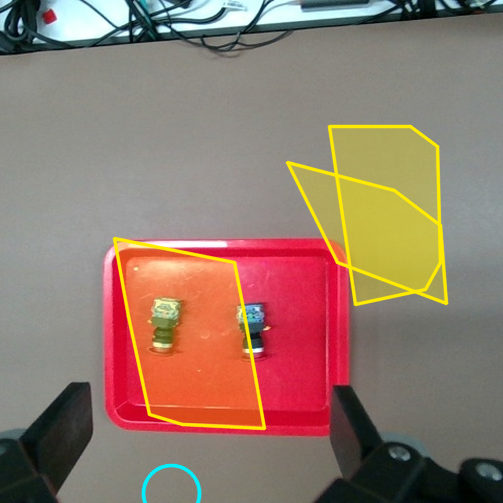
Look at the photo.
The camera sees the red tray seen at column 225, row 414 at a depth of fifty-seven centimetres.
